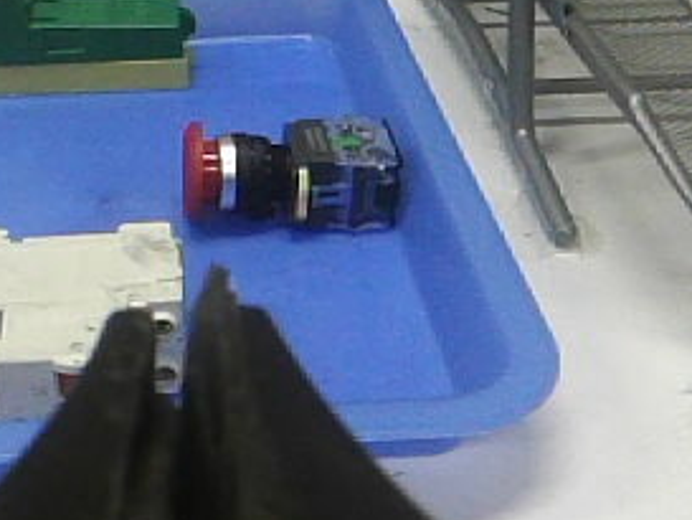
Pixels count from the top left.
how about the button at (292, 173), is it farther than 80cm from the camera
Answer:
No
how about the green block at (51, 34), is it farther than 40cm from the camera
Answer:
Yes
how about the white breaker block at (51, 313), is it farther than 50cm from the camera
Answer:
No
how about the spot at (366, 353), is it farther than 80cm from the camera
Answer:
No
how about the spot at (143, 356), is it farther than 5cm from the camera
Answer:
Yes
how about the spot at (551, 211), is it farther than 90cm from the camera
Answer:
No
